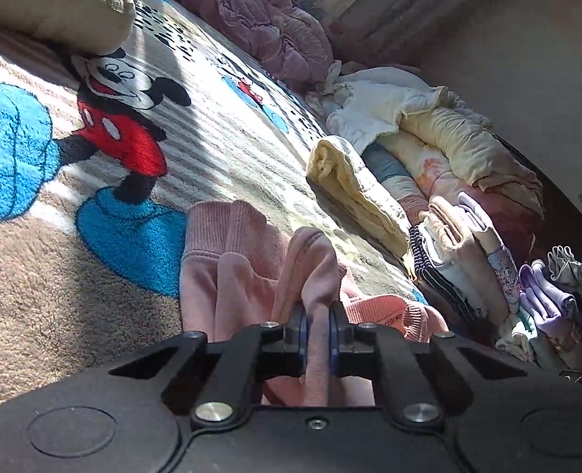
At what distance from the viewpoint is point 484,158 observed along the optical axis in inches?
32.83

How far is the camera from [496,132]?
4.705ft

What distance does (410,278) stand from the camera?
2.129ft

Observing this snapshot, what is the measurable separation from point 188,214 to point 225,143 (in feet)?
0.612

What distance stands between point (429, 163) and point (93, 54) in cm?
91.1

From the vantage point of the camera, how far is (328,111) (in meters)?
1.334

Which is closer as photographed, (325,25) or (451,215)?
(451,215)

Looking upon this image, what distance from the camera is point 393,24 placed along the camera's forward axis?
1.632 metres

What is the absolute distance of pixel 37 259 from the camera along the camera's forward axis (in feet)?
0.424

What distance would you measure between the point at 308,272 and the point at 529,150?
1611 mm

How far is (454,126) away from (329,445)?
105.9cm

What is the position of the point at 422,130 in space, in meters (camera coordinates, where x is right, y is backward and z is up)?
(0.409, -1.016, 0.333)

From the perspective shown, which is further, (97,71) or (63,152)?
(97,71)

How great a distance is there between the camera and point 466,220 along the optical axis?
599 mm

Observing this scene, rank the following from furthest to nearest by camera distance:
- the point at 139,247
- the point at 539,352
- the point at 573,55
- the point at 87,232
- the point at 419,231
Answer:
the point at 573,55 → the point at 419,231 → the point at 539,352 → the point at 139,247 → the point at 87,232

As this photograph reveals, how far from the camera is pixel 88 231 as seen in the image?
16.5 cm

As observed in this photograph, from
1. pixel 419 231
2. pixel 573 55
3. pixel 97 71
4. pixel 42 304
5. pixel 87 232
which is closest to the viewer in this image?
pixel 42 304

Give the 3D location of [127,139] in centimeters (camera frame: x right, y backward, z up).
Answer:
(-13.1, -25.0, 7.5)

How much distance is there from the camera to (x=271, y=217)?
14.05 inches

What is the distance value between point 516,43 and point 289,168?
1.829 m

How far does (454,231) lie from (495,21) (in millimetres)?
1829

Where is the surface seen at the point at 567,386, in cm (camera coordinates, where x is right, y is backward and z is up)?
(5.9, -5.4, -3.4)
